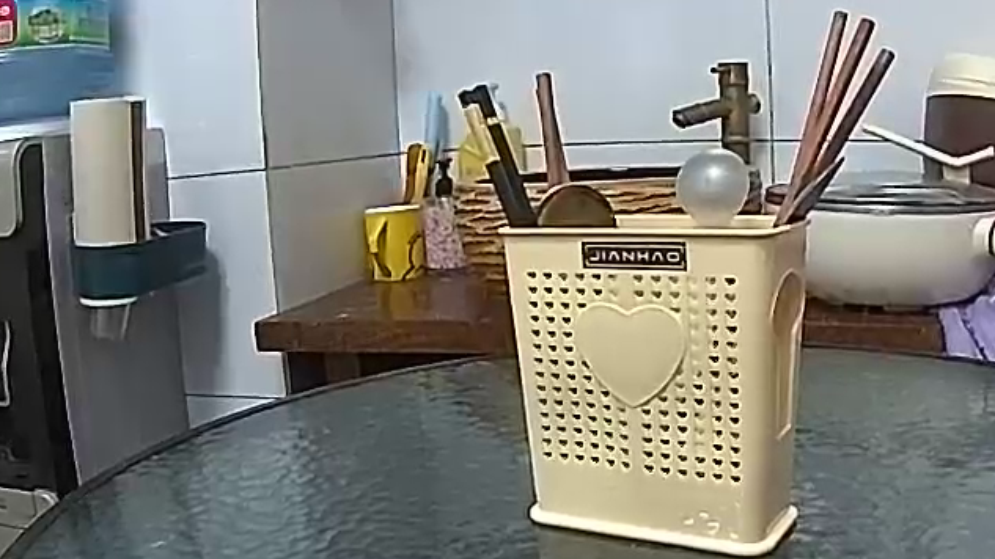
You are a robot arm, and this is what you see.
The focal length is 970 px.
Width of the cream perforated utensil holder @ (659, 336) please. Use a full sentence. From the image, the width of the cream perforated utensil holder @ (659, 336) is estimated at 137 mm.
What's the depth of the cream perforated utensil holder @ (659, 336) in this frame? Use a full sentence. From the viewpoint of this photo, the cream perforated utensil holder @ (659, 336) is 449 mm away.
